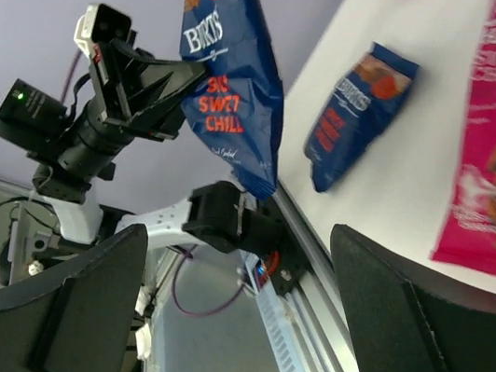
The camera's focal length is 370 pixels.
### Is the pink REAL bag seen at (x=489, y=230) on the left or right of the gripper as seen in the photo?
right

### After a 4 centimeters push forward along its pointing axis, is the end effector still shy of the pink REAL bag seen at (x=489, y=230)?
yes

